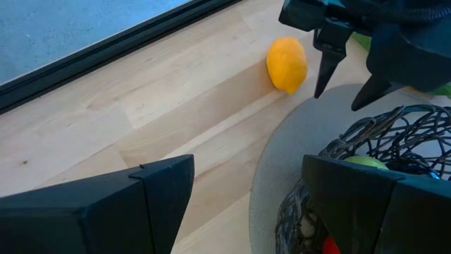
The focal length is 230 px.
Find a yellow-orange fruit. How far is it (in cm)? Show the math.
Position in the image: (287, 64)
Endpoints: (286, 37), (286, 92)
Size in the image = 92 - 37 = 55 px
True size ≈ 7.4 cm
Distance = focal length · true size / size in the image = 230 · 7.4 / 55 = 30.9 cm
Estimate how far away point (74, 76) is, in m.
0.291
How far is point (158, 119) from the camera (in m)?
0.294
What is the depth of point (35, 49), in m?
1.062
